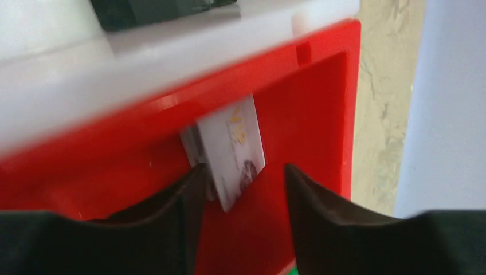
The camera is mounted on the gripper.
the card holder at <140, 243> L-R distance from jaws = Left 2 centimetres
